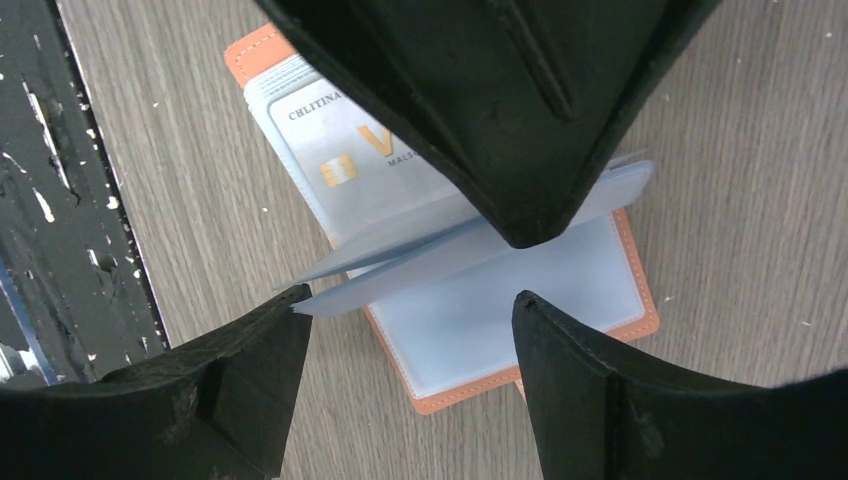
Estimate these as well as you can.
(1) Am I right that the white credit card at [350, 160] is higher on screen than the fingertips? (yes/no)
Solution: Yes
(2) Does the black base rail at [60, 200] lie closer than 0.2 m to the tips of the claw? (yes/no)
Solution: Yes
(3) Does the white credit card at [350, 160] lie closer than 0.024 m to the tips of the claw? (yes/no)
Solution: No
